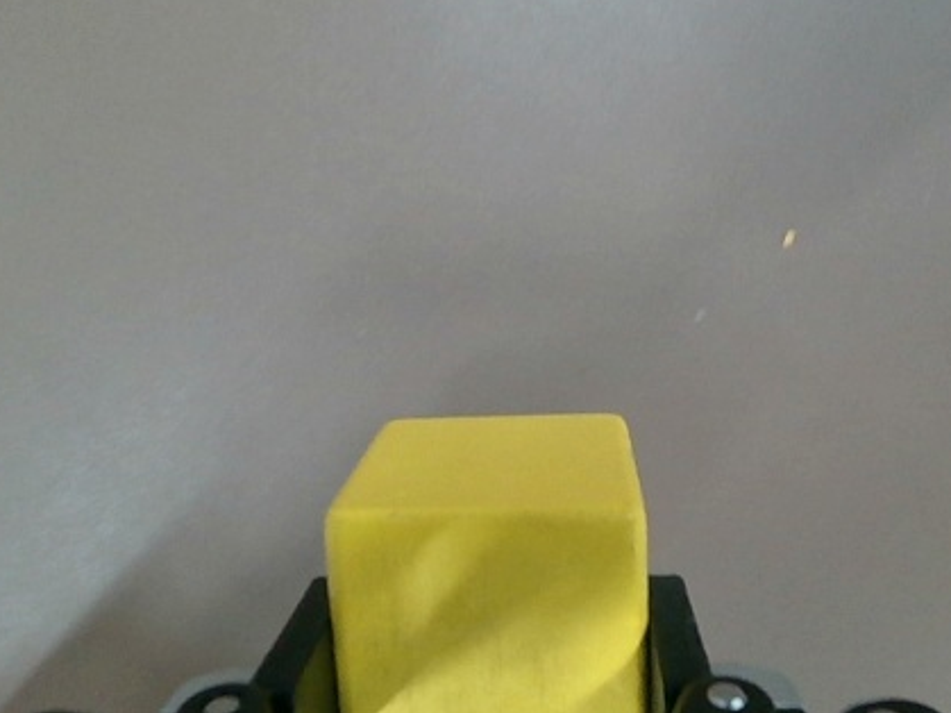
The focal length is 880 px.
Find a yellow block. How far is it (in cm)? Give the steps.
Position in the image: (486, 534)
Opposite edges: (333, 610), (646, 604)
Size in the image = √((646 − 333)² + (610 − 604)²) = 313 px
Real size ≈ 4.8 cm
Distance = focal length × real size / size in the image = 880 × 4.8 / 313 = 13.5 cm
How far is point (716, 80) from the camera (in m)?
0.323
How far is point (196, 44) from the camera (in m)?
0.315
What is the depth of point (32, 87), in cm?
31.7
